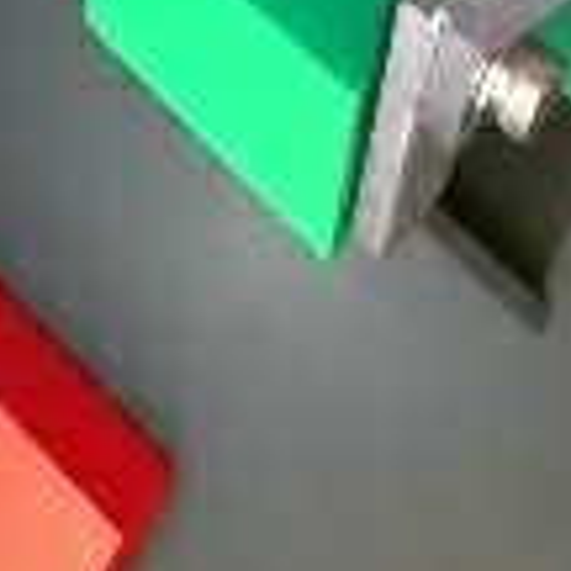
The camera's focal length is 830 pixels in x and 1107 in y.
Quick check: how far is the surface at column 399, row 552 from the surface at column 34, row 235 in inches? As the crow flies, the surface at column 399, row 552 to the surface at column 34, row 235 is 6.5 in.
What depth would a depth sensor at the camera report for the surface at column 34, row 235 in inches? The camera is separated from the surface at column 34, row 235 by 12.7 in.
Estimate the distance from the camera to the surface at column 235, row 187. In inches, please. The range from the camera to the surface at column 235, row 187 is 12.0 in.
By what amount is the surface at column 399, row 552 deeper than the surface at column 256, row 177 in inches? The surface at column 399, row 552 is farther from the camera than the surface at column 256, row 177 by 6.3 in.
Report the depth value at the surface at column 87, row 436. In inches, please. The depth at the surface at column 87, row 436 is 11.7 in.
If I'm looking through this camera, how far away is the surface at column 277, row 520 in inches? The surface at column 277, row 520 has a depth from the camera of 12.5 in.
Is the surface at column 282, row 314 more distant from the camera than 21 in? no
